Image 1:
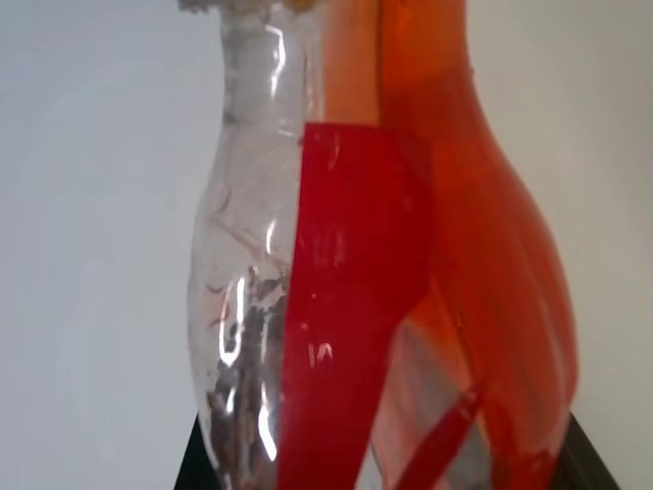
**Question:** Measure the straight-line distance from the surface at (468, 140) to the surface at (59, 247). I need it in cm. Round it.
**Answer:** The vector from the surface at (468, 140) to the surface at (59, 247) has a length of 32 cm.

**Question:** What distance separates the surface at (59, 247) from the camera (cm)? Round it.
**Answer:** The distance from the camera to the surface at (59, 247) comes out to 33 cm.

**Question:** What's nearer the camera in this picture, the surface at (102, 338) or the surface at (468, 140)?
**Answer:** In this photo, of the surface at (102, 338) and the surface at (468, 140), the one closer to the camera is the surface at (468, 140).

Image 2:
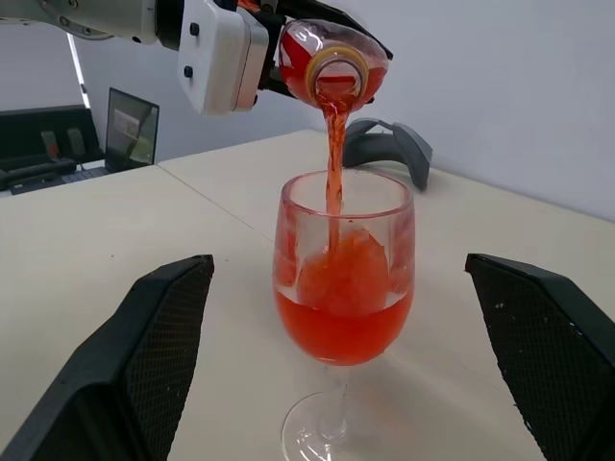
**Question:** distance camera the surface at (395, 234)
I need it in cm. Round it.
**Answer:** The surface at (395, 234) sits 15 cm from the camera.

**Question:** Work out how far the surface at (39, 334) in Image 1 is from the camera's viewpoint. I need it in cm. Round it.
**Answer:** The distance between the lens and the surface at (39, 334) in Image 1 is 33 cm.

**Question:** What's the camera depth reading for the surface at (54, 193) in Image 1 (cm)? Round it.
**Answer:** The surface at (54, 193) in Image 1 is at a depth of 33 cm.

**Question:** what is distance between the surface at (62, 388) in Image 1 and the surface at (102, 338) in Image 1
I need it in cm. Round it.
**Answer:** Going straight from the surface at (62, 388) in Image 1 to the surface at (102, 338) in Image 1 covers 5 cm.

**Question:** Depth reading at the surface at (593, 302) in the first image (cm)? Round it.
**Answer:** The range from the camera to the surface at (593, 302) in the first image is 31 cm.

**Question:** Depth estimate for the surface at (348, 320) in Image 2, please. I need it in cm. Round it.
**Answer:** The surface at (348, 320) in Image 2 is at a depth of 16 cm.

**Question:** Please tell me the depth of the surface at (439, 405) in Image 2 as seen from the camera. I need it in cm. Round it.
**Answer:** The surface at (439, 405) in Image 2 sits 26 cm from the camera.

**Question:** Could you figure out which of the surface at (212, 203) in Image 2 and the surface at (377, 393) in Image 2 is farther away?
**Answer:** Of the surface at (212, 203) in Image 2 and the surface at (377, 393) in Image 2, the one sitting further away is the surface at (212, 203) in Image 2.

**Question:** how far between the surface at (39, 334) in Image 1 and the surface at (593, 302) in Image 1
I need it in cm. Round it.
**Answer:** The vector from the surface at (39, 334) in Image 1 to the surface at (593, 302) in Image 1 has a length of 45 cm.

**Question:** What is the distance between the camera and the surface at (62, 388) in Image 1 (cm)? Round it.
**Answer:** The range from the camera to the surface at (62, 388) in Image 1 is 33 cm.

